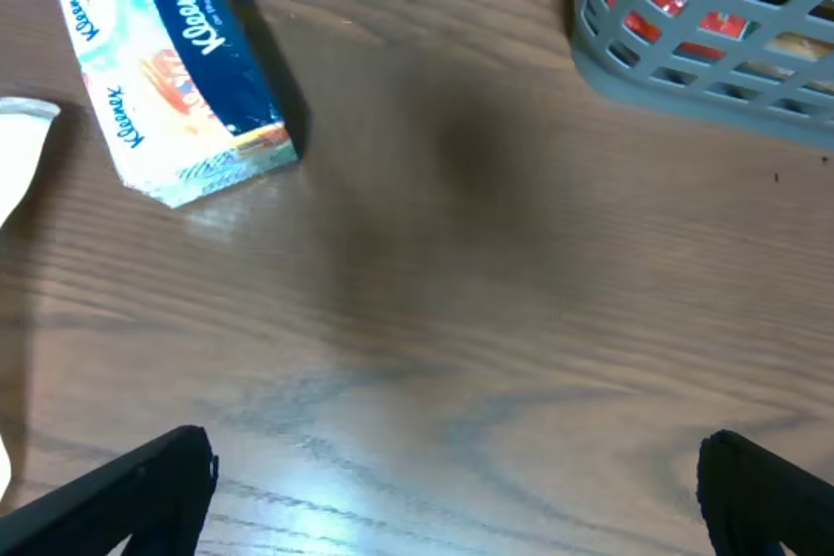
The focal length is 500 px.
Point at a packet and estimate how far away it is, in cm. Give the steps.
Position in the image: (192, 122)
Opposite edges: (96, 112), (250, 53)
Size in the image = √((250 − 96)² + (112 − 53)²) = 165 px
Actual size ≈ 7.2 cm
Depth = focal length × actual size / size in the image = 500 × 7.2 / 165 = 21.8 cm
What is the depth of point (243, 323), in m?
0.262
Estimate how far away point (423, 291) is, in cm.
27.7
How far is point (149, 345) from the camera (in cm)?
25.5
